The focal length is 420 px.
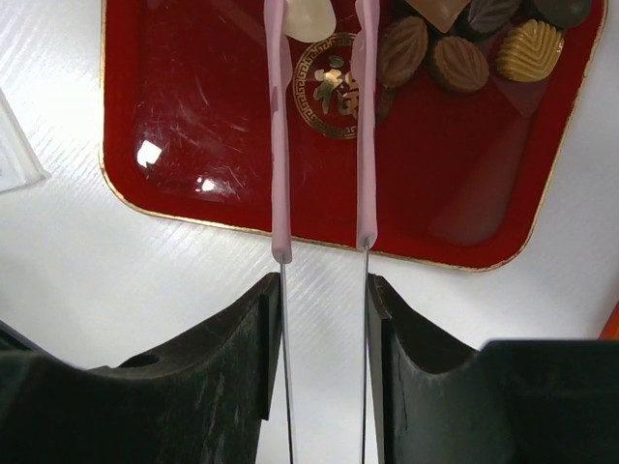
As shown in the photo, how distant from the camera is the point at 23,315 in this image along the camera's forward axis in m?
0.284

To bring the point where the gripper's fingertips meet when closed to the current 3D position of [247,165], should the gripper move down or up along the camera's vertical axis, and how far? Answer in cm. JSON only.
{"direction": "up", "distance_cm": 5.6}

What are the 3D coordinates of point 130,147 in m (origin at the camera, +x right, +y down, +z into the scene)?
(-0.100, -0.047, 0.241)

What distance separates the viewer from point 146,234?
0.262 meters

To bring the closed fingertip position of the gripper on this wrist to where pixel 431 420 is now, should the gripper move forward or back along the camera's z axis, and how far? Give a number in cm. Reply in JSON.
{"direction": "back", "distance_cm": 9.8}

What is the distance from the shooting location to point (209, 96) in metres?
0.233

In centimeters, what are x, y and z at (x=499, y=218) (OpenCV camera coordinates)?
(11.5, -0.8, 24.6)

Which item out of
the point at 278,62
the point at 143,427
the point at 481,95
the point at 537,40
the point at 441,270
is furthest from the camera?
the point at 441,270

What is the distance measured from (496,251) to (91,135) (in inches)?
9.57

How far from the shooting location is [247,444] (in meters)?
0.089

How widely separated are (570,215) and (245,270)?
20.4cm

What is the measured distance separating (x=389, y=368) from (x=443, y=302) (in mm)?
208

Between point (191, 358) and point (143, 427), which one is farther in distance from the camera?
point (191, 358)

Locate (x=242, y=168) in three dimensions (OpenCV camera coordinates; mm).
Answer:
(-38, -36, 244)

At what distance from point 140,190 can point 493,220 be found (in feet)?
0.680

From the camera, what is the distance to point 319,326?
27.7 centimetres

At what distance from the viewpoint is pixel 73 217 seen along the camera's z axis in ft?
0.856

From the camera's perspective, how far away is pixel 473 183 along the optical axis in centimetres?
24.0

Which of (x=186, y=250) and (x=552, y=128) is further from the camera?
(x=186, y=250)

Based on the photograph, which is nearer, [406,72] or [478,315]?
[406,72]

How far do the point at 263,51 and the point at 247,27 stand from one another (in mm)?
14

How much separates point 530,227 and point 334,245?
11.2cm

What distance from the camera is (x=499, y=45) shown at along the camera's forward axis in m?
0.213

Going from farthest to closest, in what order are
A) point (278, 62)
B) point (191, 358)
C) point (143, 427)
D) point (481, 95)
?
point (481, 95) → point (278, 62) → point (191, 358) → point (143, 427)

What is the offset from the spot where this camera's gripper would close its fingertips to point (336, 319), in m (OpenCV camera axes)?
(0.012, 0.039, 0.126)

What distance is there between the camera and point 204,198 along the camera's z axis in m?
0.251

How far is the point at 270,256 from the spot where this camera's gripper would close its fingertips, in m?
0.118
